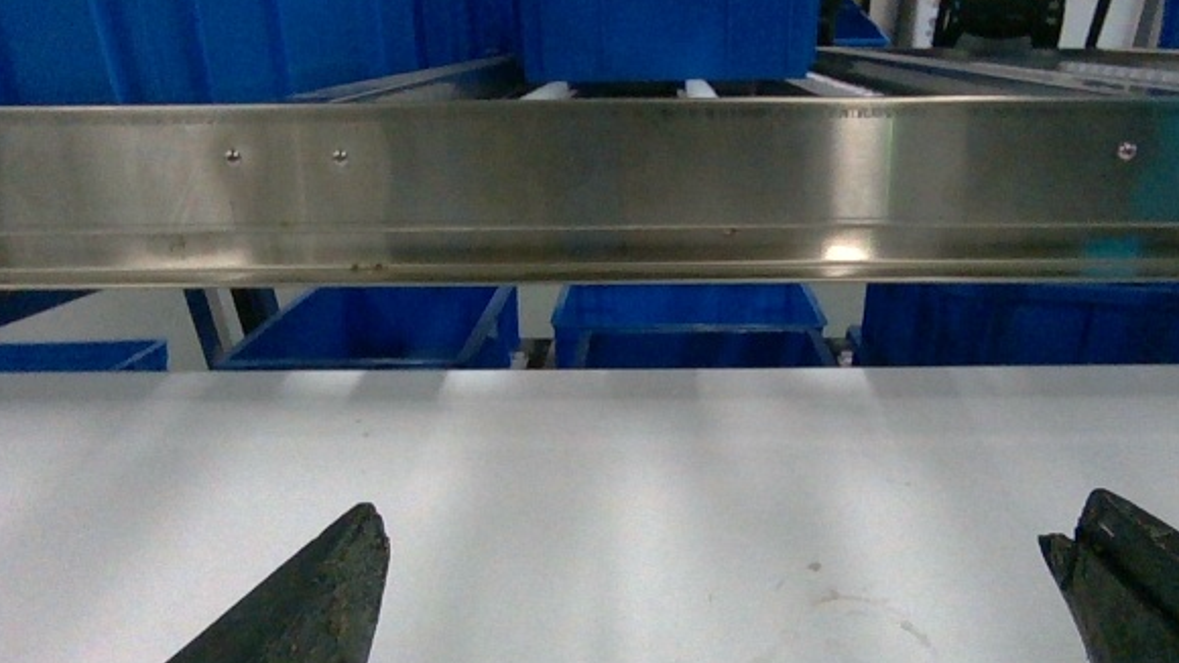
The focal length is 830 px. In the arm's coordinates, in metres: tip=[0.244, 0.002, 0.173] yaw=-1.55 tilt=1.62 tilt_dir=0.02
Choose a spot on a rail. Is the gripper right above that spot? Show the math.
Rail: pixel (645, 188)
Going straight down, the gripper lands: below the image
Gap right in the image ≈ -0.019 m
Gap up in the image ≈ 0.350 m
Image right, in the arm's axes = (cos(yaw), sin(yaw)) = (cos(-1.55), sin(-1.55)) = (0.021, -1.000)
Image up, in the arm's axes = (-sin(yaw), cos(yaw)) = (1.000, 0.021)
Move = gap right · image right + gap up · image up = -0.019 · (0.021, -1.000) + 0.350 · (1.000, 0.021) = (0.350, 0.026) m
Target = tip + move = (0.244, 0.002) + (0.350, 0.026) = (0.594, 0.028) m
Distance to move = √(0.350² + 0.026²) = 0.351 m
Lined up (within 0.02 m)? 0.351 ≥ 0.02, so no
